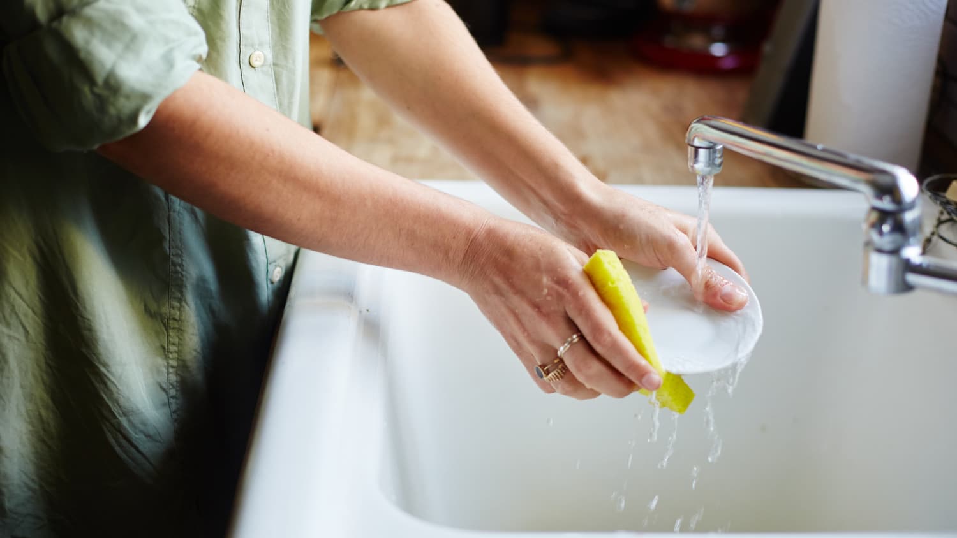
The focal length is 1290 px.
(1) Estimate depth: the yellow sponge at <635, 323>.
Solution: 78.6 centimetres
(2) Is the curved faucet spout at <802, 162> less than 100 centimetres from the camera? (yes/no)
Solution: Yes
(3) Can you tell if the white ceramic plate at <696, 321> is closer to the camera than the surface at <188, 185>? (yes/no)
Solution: No
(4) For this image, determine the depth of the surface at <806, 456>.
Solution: 112.6 centimetres
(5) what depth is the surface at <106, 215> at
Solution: 80.6 centimetres
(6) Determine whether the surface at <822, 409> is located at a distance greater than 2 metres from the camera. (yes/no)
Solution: No
